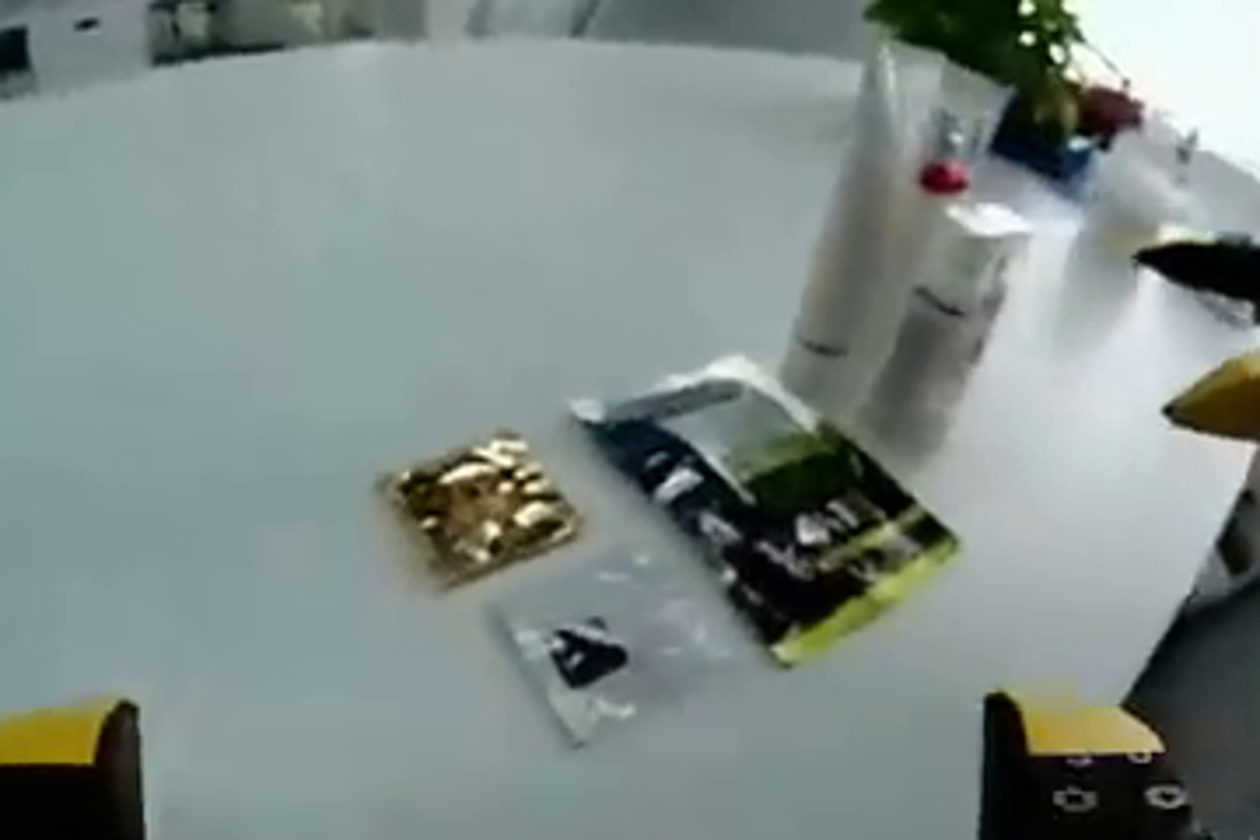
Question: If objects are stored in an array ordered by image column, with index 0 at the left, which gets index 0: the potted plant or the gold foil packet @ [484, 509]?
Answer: The gold foil packet

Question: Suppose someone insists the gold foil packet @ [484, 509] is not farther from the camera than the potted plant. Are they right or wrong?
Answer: Right

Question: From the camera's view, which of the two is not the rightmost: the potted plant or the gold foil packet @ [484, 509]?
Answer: The gold foil packet

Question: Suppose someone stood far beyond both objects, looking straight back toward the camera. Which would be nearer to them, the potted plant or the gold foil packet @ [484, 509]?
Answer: The potted plant

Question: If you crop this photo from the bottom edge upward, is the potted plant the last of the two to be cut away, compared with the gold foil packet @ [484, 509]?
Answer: Yes

